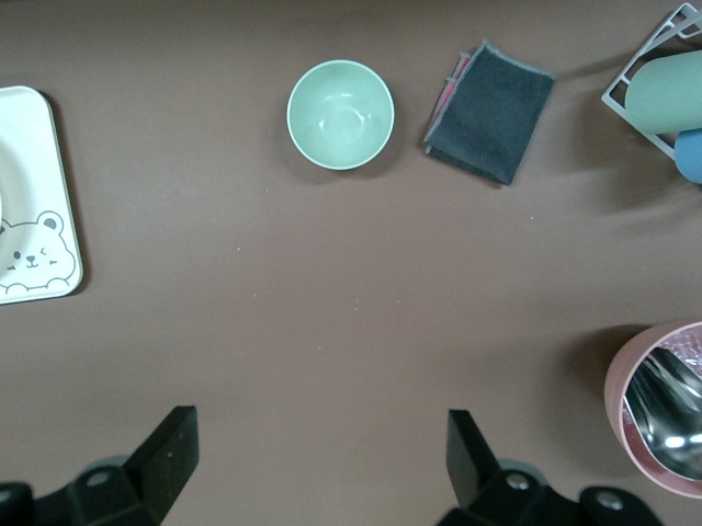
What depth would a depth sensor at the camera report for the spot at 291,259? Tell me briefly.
Looks like 54.5 centimeters.
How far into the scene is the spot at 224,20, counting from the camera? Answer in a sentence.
I'd estimate 52.2 centimeters.
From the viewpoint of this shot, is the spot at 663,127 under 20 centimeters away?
No.
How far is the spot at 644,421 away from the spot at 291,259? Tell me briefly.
46.2 centimeters
